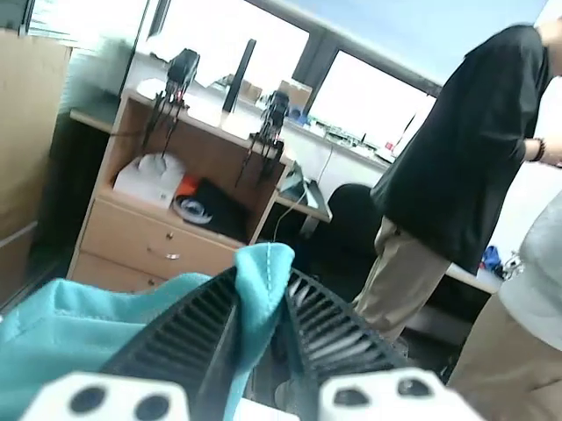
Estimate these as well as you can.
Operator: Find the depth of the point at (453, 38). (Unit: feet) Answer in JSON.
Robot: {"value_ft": 7.3}
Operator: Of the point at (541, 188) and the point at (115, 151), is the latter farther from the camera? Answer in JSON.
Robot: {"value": false}
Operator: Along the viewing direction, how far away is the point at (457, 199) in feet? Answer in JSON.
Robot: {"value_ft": 3.9}
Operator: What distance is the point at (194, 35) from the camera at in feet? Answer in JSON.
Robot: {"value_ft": 7.3}
